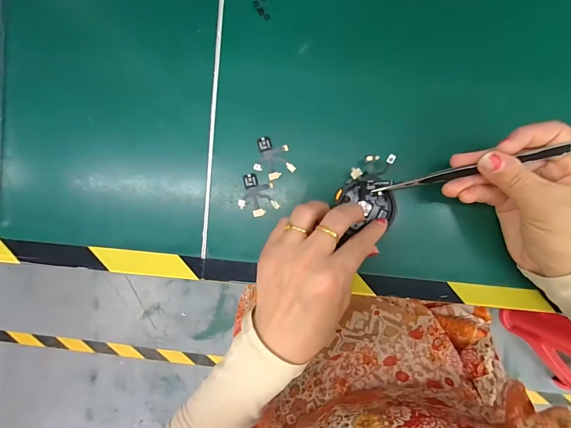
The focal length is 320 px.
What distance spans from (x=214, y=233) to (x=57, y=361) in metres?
1.177

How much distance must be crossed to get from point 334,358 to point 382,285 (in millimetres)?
134

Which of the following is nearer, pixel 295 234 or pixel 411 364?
pixel 295 234

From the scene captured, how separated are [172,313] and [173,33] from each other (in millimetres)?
842

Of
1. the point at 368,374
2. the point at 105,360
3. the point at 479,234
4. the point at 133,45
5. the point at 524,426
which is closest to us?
the point at 524,426

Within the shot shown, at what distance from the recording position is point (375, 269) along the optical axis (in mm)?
271

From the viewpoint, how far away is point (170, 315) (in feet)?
3.547

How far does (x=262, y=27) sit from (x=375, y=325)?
324mm

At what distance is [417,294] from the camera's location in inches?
10.43

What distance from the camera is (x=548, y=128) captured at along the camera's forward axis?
20.1 centimetres

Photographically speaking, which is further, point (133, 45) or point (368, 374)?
point (133, 45)

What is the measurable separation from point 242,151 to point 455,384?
323 millimetres

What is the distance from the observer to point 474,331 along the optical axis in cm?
40.4

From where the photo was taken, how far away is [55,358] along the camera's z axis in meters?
1.105

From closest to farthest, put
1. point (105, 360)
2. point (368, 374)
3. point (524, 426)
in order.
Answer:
point (524, 426), point (368, 374), point (105, 360)

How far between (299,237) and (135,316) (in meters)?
1.080

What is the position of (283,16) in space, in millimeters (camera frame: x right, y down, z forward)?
(-1, -159, 273)

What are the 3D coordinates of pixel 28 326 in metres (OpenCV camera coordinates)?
(-0.926, 0.409, 1.211)

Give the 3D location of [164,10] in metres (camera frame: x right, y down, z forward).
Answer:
(-0.177, -0.300, 0.512)

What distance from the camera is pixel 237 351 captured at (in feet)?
0.797

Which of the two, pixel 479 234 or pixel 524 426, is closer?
pixel 524 426

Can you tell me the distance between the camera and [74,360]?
1.096m

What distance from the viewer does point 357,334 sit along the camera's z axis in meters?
0.375
